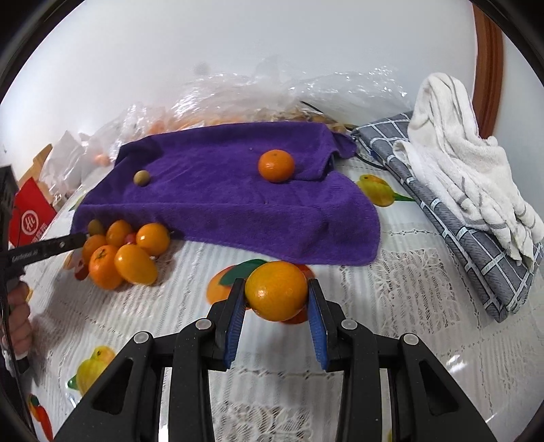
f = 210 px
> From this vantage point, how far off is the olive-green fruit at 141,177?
About 251 mm
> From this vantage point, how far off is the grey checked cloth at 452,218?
About 150 mm
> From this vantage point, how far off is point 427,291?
About 133 mm
